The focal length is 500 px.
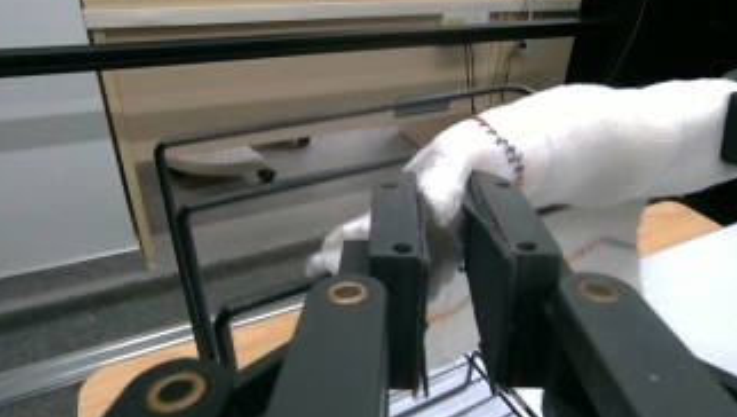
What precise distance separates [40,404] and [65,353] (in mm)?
131

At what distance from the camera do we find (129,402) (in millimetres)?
56

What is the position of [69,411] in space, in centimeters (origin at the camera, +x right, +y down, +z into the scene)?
(-62.8, 42.6, 108.7)

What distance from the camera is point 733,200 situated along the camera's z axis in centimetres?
138.0

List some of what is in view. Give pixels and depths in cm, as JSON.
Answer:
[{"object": "wooden desk", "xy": [282, 88], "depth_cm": 140.3}]

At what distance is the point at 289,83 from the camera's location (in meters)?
1.406

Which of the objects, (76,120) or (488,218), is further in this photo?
(76,120)

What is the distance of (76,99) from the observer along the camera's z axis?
3.811 ft

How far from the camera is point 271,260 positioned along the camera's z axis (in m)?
1.523

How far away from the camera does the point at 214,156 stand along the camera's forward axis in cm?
180.3

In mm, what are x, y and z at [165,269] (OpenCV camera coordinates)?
(-585, 174, 1470)

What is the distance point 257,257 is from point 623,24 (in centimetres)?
126.5

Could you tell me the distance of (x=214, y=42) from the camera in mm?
933

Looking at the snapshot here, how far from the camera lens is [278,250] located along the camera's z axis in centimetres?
155.9

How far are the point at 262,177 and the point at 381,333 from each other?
1.855m

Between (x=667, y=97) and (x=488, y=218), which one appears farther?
(x=667, y=97)

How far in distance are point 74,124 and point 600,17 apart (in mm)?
1413

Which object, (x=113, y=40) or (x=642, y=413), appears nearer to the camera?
(x=642, y=413)
